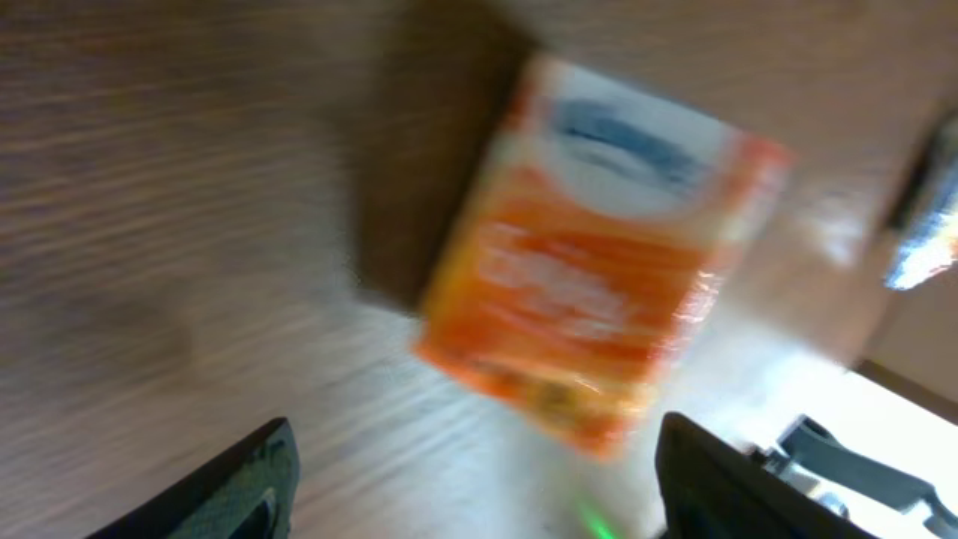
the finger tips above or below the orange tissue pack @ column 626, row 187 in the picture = below
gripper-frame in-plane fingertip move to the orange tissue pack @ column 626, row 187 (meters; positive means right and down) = 0.03, -0.04
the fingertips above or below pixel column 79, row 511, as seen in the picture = above
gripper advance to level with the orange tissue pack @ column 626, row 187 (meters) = 0.03
